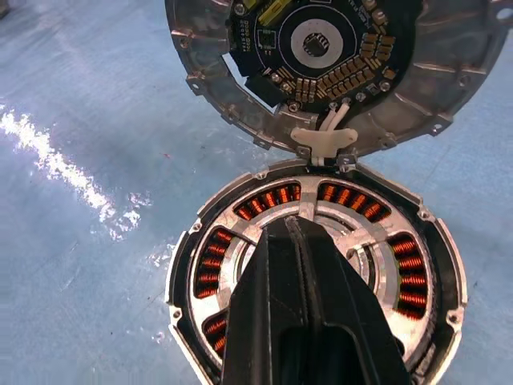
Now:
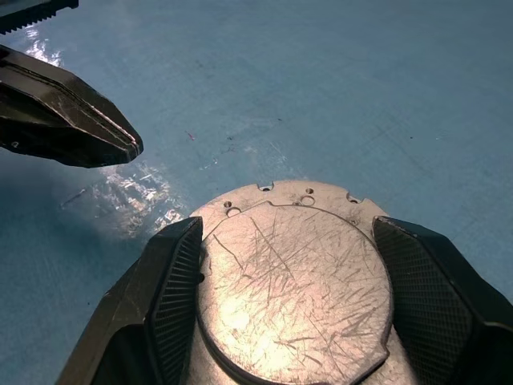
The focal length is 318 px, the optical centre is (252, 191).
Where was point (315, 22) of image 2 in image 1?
hidden
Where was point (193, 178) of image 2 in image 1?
[178, 192]
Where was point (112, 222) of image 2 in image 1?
[115, 253]
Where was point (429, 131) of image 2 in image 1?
hidden
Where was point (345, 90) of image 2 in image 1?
hidden
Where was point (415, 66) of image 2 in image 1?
hidden
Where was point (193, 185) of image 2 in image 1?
[180, 198]
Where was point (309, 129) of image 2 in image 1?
hidden
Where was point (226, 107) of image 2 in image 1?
[191, 118]
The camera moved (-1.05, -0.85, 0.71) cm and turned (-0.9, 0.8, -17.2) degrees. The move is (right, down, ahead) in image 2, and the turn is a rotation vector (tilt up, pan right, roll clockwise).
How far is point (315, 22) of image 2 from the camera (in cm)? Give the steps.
Match in image 1: hidden, so can't triangulate
Depth by eye ≈ 28.5 cm
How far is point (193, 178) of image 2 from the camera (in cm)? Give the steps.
Match in image 1: (178, 192)
Lens distortion: small
Corrected for the turn = (178, 192) rotated by (0.9, -0.8, 17.2) degrees = (177, 164)
Parallax in x = 177 − 193 = -16 px
Pixels from centre = 177 − 252 = -75 px
Depth = (focal length × move right − pixels from centre × move ahead) / parallax = (318 × (-1.05) − (-75) × 0.71) / (-16) = (-333.9 − (-53.25)) / (-16) = -280.65 / (-16) = 17.5 cm
